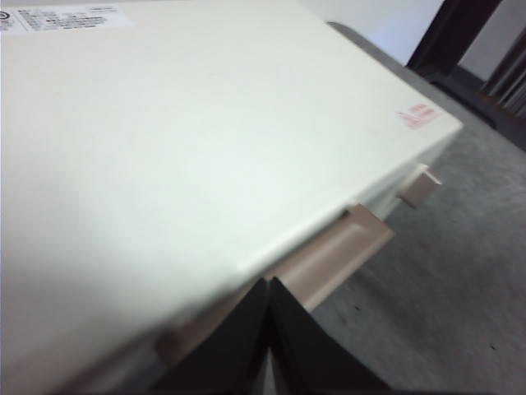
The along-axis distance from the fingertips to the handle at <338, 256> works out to 5.7 cm.
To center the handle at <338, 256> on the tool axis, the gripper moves 3.3 cm to the right and 2.0 cm down.
